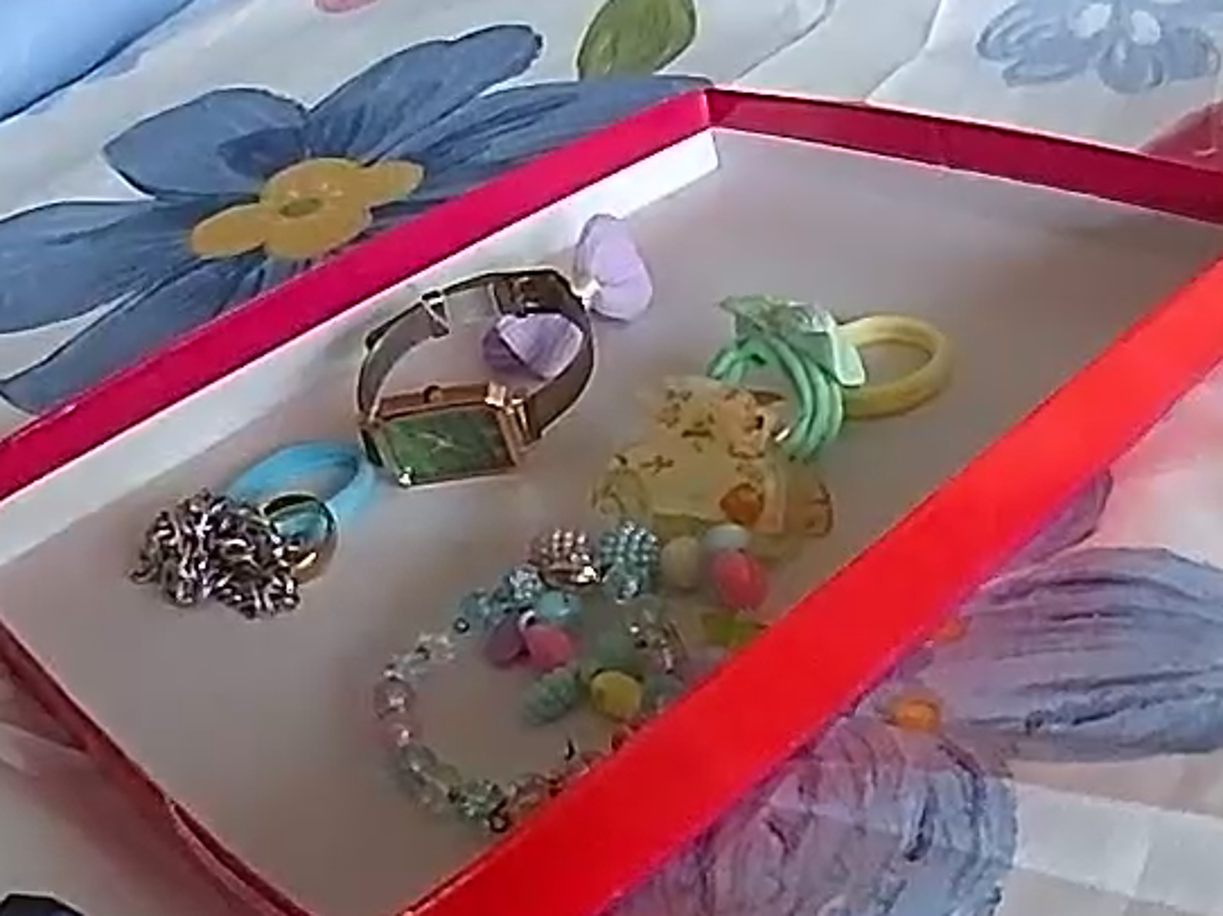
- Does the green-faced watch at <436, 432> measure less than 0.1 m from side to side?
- yes
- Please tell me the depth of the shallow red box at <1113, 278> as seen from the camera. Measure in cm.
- 34.8 cm
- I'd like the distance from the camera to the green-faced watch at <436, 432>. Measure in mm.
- 314 mm
